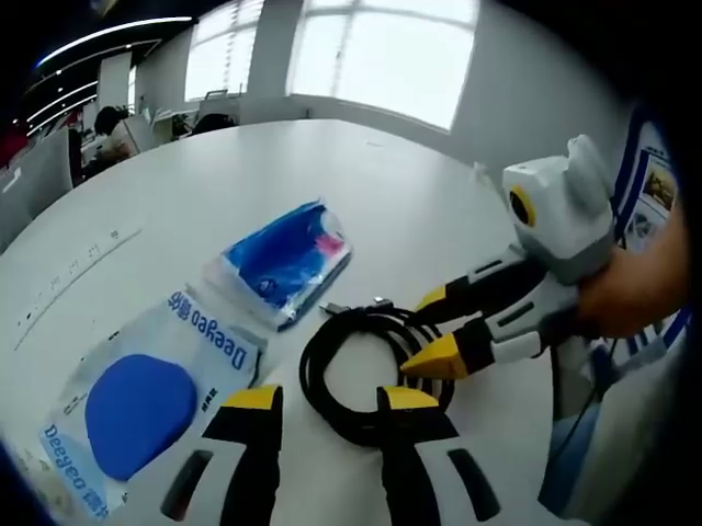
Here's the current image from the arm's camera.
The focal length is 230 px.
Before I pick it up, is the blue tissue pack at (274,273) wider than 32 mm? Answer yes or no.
Yes

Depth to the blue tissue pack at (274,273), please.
192 mm

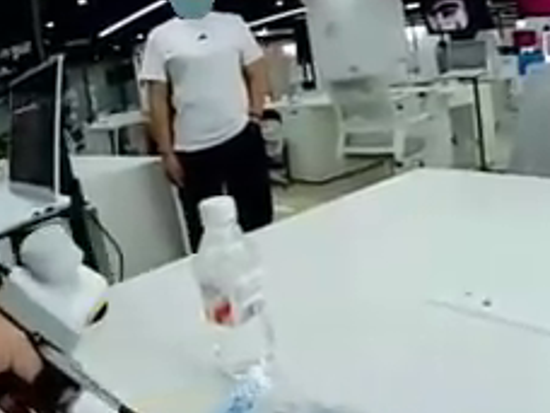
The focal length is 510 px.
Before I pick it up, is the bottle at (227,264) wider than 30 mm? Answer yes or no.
Yes

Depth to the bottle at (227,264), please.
455 mm

